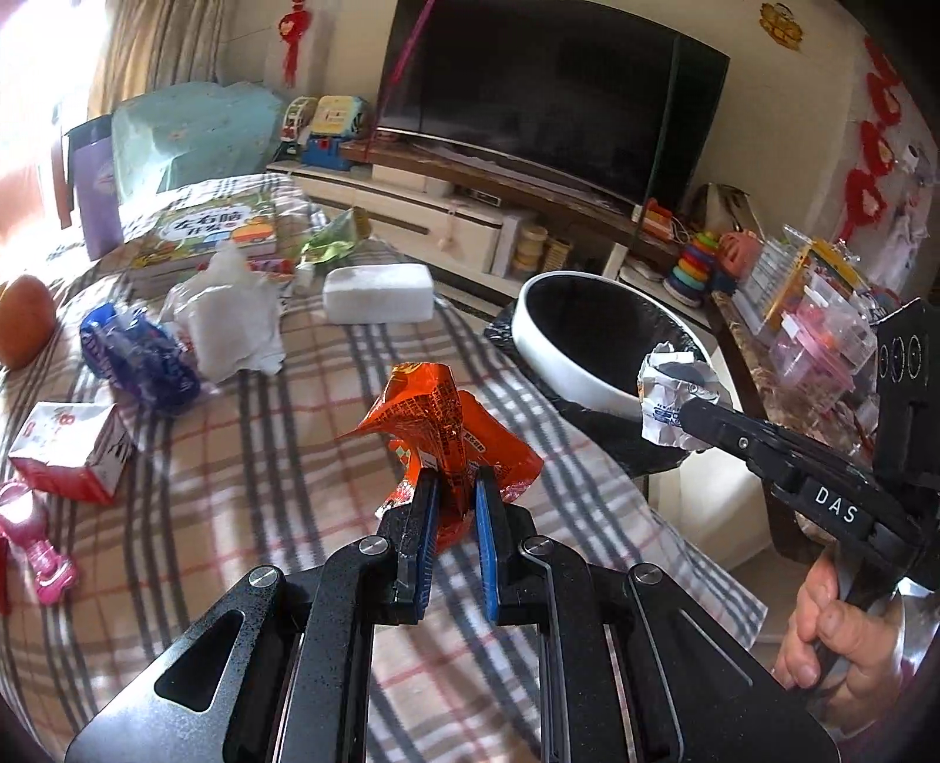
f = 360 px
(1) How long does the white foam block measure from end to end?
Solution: 3.1 inches
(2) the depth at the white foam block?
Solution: 9.8 inches
